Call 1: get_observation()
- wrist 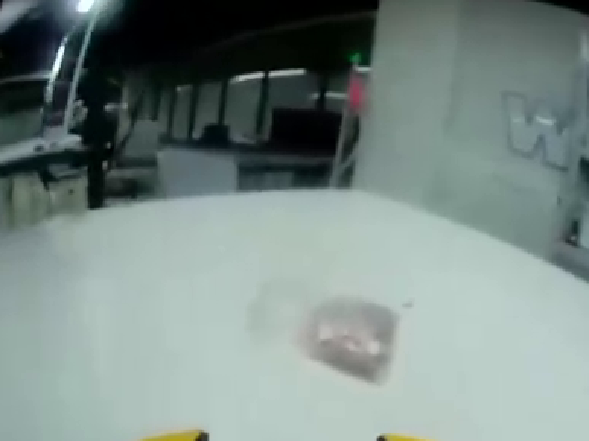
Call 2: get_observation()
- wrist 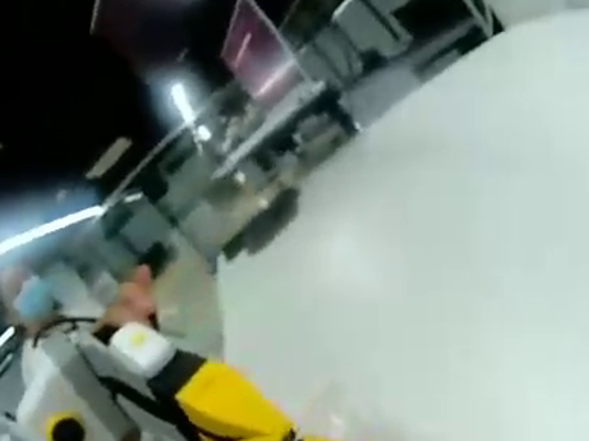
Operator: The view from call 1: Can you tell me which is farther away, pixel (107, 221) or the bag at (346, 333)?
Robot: pixel (107, 221)
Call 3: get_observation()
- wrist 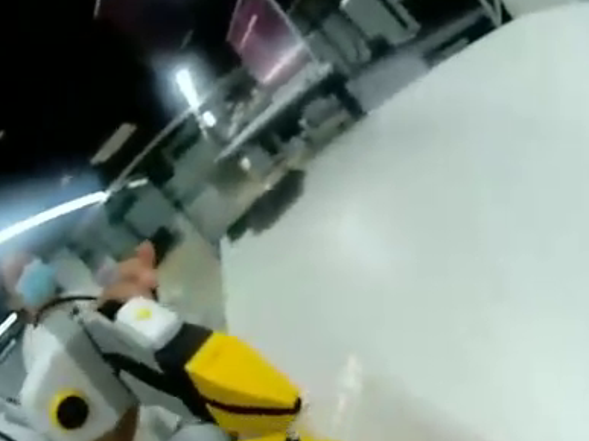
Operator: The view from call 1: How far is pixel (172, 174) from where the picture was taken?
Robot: 95.0 in
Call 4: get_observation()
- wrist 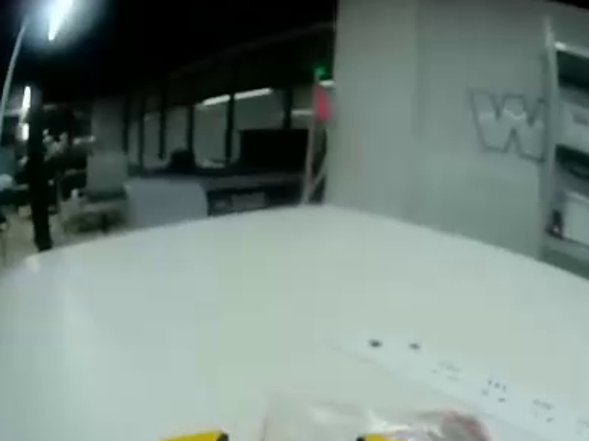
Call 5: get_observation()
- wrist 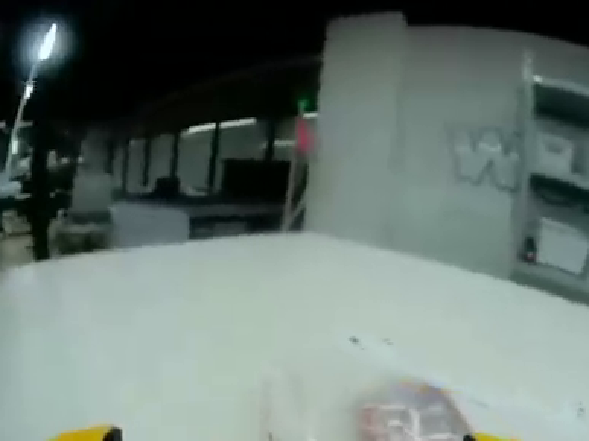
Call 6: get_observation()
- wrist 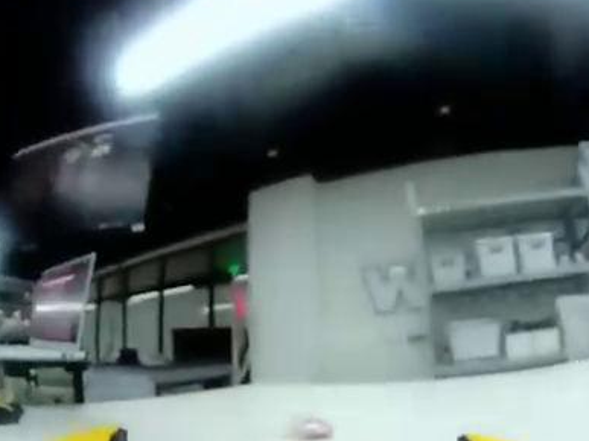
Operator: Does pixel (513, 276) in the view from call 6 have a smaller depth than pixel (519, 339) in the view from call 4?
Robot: no
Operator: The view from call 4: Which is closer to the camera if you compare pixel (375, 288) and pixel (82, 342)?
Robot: pixel (82, 342)
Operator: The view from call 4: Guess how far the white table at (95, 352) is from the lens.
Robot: 7.6 in
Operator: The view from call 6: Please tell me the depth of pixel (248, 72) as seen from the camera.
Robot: 92.6 in
